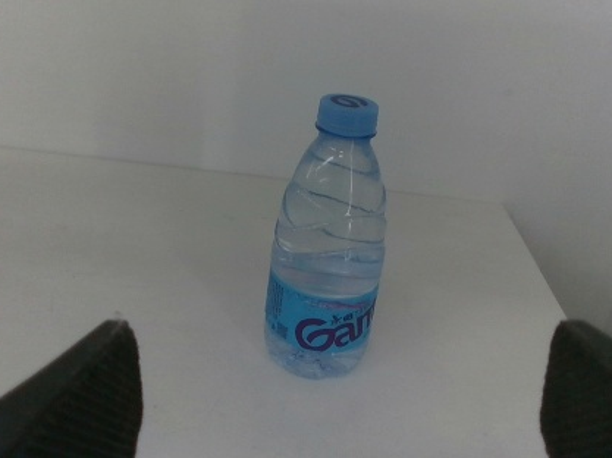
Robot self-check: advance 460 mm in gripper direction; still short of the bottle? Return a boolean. False
